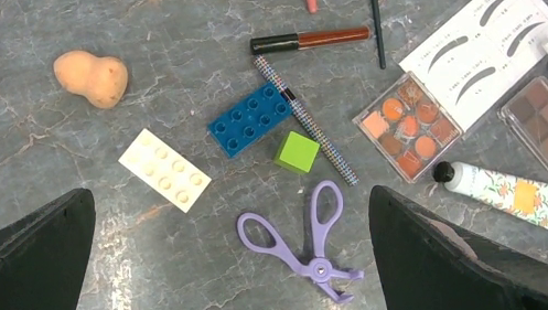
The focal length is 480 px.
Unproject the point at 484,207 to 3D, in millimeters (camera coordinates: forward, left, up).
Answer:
(413, -175, -44)

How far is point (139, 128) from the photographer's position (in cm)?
36.7

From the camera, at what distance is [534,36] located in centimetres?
44.3

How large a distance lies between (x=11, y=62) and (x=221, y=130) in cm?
17.3

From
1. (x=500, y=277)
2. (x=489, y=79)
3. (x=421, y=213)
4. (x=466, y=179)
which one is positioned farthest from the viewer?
(x=489, y=79)

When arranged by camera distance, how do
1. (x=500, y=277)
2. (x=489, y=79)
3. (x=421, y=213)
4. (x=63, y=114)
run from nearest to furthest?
(x=500, y=277) → (x=421, y=213) → (x=63, y=114) → (x=489, y=79)

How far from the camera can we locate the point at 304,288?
376 mm

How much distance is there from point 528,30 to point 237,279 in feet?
1.114

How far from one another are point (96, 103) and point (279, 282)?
19.4cm

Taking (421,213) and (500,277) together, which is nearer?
(500,277)

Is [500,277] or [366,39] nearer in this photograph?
[500,277]

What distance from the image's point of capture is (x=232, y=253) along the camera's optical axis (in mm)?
369

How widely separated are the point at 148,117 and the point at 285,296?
0.175 meters

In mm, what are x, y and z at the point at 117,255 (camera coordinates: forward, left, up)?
(352, 118, -76)

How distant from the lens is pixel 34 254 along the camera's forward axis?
0.099 metres

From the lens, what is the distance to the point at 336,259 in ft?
1.259

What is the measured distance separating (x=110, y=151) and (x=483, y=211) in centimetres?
30.9

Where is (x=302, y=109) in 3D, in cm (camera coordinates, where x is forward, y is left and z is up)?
(38.8, -2.2, 3.7)

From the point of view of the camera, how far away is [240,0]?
0.397 meters

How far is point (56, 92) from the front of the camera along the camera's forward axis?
35.8 centimetres

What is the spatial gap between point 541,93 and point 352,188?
19.2 centimetres

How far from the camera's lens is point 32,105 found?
0.353 meters

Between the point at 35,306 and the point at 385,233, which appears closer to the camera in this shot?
the point at 35,306
